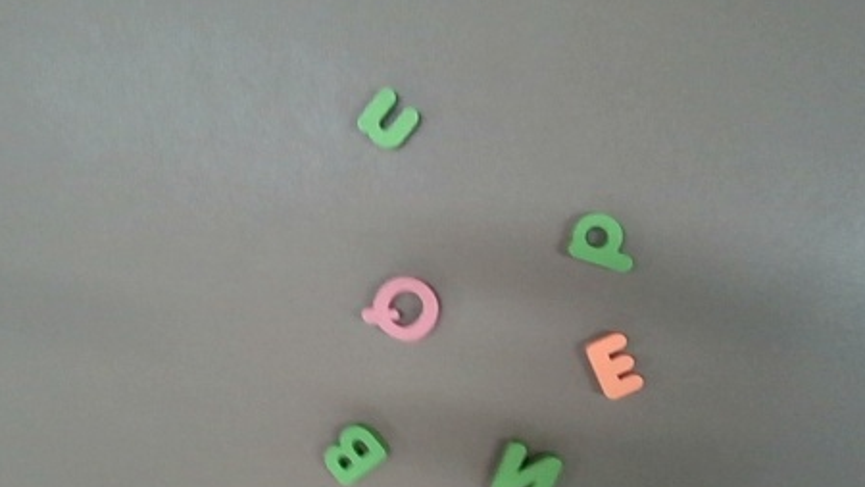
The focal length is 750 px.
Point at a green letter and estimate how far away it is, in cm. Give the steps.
Position in the image: (519, 472)
Edges: (499, 466), (553, 486)
Apparent size = √((553 - 499)² + (486 - 466)²) = 58 px
Actual size ≈ 3.1 cm
Distance = focal length × actual size / apparent size = 750 × 3.1 / 58 = 40.1 cm
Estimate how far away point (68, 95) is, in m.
0.375
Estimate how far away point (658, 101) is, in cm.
36.1
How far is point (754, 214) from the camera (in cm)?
37.0
